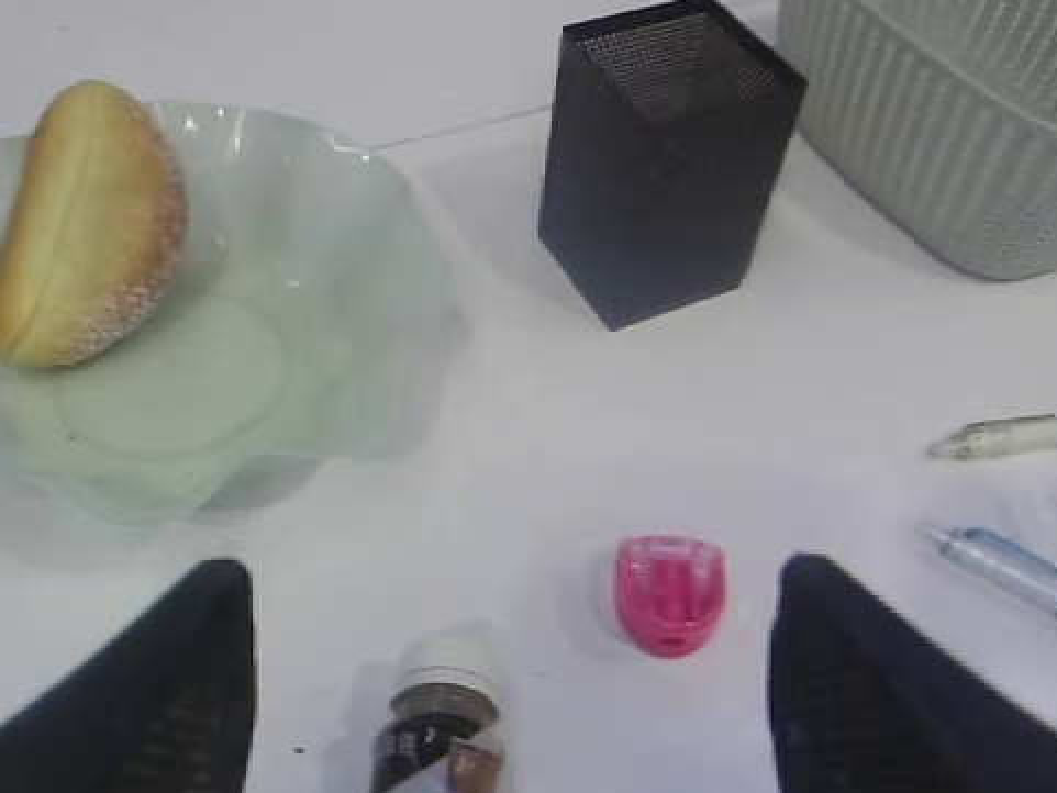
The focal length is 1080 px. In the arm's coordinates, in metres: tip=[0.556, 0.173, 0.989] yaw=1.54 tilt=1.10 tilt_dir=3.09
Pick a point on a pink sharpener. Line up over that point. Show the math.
Pink sharpener: at (671, 581)
Where the gripper would land: below the image
Gap right in the image ~ 0.067 m
Gap up in the image ~ 0.131 m
Image right, in the arm's axes = (cos(yaw), sin(yaw)) = (cos(1.54), sin(1.54)) = (0.031, 1.000)
Image up, in the arm's axes = (-sin(yaw), cos(yaw)) = (-1.000, 0.031)
Move = gap right * image right + gap up * image up = 0.067 * (0.031, 1.000) + 0.131 * (-1.000, 0.031) = (-0.129, 0.071) m
New position = tip + move = (0.556, 0.173) + (-0.129, 0.071) = (0.427, 0.244) m
Distance to move = sqrt((-0.129)**2 + 0.071**2) = 0.147 m
Already lined up (within 0.02 m)? 0.147 >= 0.02, so no
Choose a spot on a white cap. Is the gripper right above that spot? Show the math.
White cap: at (440, 660)
Where the gripper would land: below the image
Gap right in the image ~ -0.010 m
Gap up in the image ~ 0.088 m
Image right, in the arm's axes = (cos(yaw), sin(yaw)) = (cos(1.54), sin(1.54)) = (0.031, 1.000)
Image up, in the arm's axes = (-sin(yaw), cos(yaw)) = (-1.000, 0.031)
Move = gap right * image right + gap up * image up = -0.010 * (0.031, 1.000) + 0.088 * (-1.000, 0.031) = (-0.088, -0.007) m
New position = tip + move = (0.556, 0.173) + (-0.088, -0.007) = (0.468, 0.166) m
Distance to move = sqrt((-0.088)**2 + (-0.007)**2) = 0.088 m
Lined up (within 0.02 m)? 0.088 >= 0.02, so no
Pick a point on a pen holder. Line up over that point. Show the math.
Pen holder: at (631, 143)
Where the gripper would land: below the image
Gap right in the image ~ 0.053 m
Gap up in the image ~ 0.271 m
Image right, in the arm's axes = (cos(yaw), sin(yaw)) = (cos(1.54), sin(1.54)) = (0.031, 1.000)
Image up, in the arm's axes = (-sin(yaw), cos(yaw)) = (-1.000, 0.031)
Move = gap right * image right + gap up * image up = 0.053 * (0.031, 1.000) + 0.271 * (-1.000, 0.031) = (-0.269, 0.061) m
New position = tip + move = (0.556, 0.173) + (-0.269, 0.061) = (0.287, 0.234) m
Distance to move = sqrt((-0.269)**2 + 0.061**2) = 0.276 m
Already lined up (within 0.02 m)? 0.276 >= 0.02, so no
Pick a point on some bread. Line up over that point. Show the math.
Bread: at (93, 240)
Where the gripper would land: below the image
Gap right in the image ~ -0.145 m
Gap up in the image ~ 0.240 m
Image right, in the arm's axes = (cos(yaw), sin(yaw)) = (cos(1.54), sin(1.54)) = (0.031, 1.000)
Image up, in the arm's axes = (-sin(yaw), cos(yaw)) = (-1.000, 0.031)
Move = gap right * image right + gap up * image up = -0.145 * (0.031, 1.000) + 0.240 * (-1.000, 0.031) = (-0.244, -0.138) m
New position = tip + move = (0.556, 0.173) + (-0.244, -0.138) = (0.312, 0.035) m
Distance to move = sqrt((-0.244)**2 + (-0.138)**2) = 0.280 m
Already lined up (within 0.02 m)? 0.280 >= 0.02, so no
